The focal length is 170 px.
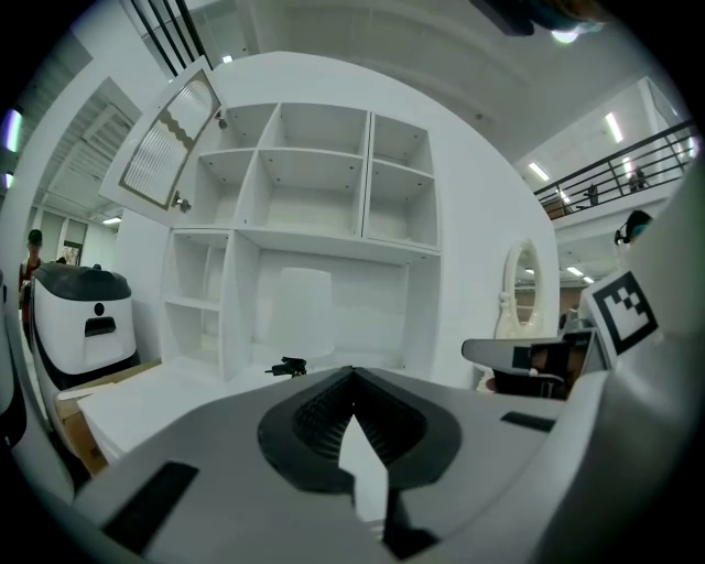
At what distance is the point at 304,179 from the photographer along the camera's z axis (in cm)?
65.2

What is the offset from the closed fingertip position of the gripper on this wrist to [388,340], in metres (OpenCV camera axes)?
(0.166, 0.217, 0.632)

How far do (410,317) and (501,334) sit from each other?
0.698 metres

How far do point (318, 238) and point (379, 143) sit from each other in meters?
0.658

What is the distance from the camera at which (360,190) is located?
1.688ft

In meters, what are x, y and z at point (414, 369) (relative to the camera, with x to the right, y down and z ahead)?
(0.259, 0.352, 0.607)

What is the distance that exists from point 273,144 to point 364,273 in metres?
0.714

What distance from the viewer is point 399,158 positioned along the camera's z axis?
0.777 metres

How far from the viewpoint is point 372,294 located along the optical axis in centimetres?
74.4

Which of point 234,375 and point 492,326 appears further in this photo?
point 492,326

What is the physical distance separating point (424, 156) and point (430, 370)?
888mm

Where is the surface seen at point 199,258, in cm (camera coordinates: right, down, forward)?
(-67.1, -11.1, 58.6)

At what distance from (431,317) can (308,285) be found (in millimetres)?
455

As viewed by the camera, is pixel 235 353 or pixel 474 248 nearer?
pixel 235 353

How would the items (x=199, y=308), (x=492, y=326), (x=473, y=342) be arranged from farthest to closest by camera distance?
(x=492, y=326), (x=199, y=308), (x=473, y=342)

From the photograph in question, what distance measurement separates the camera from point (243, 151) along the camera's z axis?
1.528 feet

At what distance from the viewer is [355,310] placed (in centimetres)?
73.1

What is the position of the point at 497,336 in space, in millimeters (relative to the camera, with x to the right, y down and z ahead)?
(903, 331, 806)

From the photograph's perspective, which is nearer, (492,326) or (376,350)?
(376,350)

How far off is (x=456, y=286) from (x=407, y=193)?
53.7cm

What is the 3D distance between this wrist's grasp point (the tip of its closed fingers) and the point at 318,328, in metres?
0.229

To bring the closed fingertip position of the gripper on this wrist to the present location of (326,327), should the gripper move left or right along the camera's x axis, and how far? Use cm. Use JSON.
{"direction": "left", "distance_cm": 5.8}

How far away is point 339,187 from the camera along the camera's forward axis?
708mm

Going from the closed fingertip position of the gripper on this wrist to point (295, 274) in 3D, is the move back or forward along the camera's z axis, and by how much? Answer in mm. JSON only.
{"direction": "forward", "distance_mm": 208}

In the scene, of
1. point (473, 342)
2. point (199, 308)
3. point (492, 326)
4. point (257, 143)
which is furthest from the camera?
point (492, 326)

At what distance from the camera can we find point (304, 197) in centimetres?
72.3

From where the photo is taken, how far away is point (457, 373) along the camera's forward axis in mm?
777
